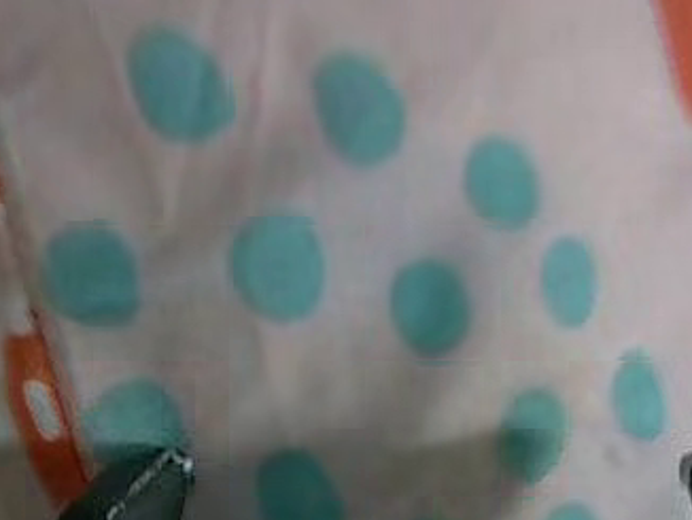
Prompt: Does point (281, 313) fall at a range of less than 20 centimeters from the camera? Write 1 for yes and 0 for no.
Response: 1

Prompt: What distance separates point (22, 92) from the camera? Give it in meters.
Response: 0.116 meters

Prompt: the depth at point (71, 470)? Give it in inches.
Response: 4.5 inches

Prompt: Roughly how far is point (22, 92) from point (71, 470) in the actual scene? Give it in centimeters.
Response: 5.0 centimeters

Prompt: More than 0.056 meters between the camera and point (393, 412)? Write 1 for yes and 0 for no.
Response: 1

